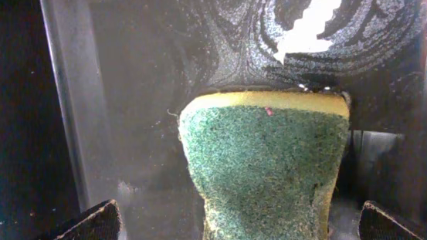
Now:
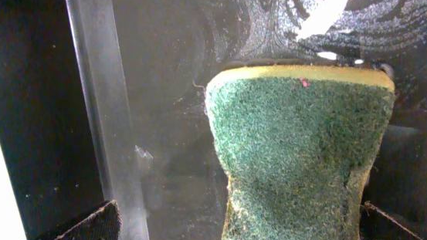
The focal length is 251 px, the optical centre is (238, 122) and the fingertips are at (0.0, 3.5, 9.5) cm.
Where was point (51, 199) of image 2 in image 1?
[26, 224]
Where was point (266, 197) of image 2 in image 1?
[238, 217]
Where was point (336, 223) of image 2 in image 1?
[304, 239]
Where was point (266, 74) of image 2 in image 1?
[235, 103]
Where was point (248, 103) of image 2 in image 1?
[218, 130]
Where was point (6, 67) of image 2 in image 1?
out of view
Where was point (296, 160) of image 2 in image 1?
[264, 182]
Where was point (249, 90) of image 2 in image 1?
[218, 119]
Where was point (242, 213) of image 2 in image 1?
[218, 232]
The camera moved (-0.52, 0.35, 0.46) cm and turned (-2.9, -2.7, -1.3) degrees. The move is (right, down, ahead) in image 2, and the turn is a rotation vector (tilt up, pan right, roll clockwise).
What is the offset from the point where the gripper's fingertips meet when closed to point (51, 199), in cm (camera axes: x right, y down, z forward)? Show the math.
Same point in image 1: (26, 224)
Lens distortion: small
Without the rotation = (26, 224) rotated by (2.9, 2.7, 1.3) degrees = (47, 202)
Parallax in x = 47 − 51 = -4 px, too small to triangulate
Estimated depth ≈ 11.6 cm
Right of the camera ≈ -8.8 cm
Down from the camera ≈ 3.6 cm
From the fingertips = (right, down, depth) − fingertips = (-8.8, 3.6, 11.6) − (0.0, 3.5, 9.5) = (-8.8, 0.1, 2.1) cm
Between the fingers? no
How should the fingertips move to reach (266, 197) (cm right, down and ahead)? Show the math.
Same point in image 1: (238, 217)
Lens distortion: small
Without the rotation = (238, 217) rotated by (2.9, 2.7, 1.3) degrees = (248, 203)
Parallax in x = 248 − 266 = -18 px
Pixels from centre = 248 − 238 = 10 px
Depth = (focal length × move right − pixels from centre × move ahead) / parallax = (251 × (-0.52) − 10 × 0.46) / (-18) = (-130.52 − 4.6) / (-18) = -135.12 / (-18) = 7.5 cm
Right of the camera = (x − centre x) × depth / focal length = (266 − 238) × 7.5 / 251 = 0.8 cm
Down from the camera = (y − centre y) × depth / focal length = (197 − 122) × 7.5 / 251 = 2.2 cm
From the fingertips = (right, down, depth) − fingertips = (0.8, 2.2, 7.5) − (0.0, 3.5, 9.5) = (0.8, -1.3, -2.0) cm
Between the fingers? no
